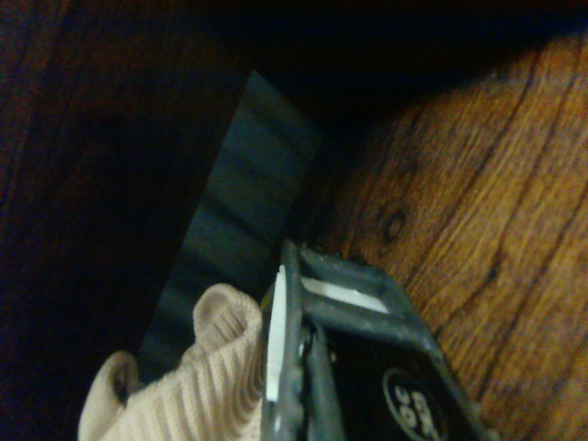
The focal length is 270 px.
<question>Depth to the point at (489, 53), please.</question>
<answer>0.119 metres</answer>
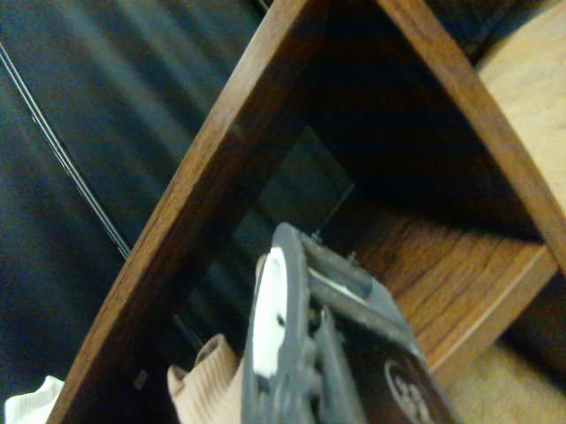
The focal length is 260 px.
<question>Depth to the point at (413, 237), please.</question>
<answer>0.232 metres</answer>
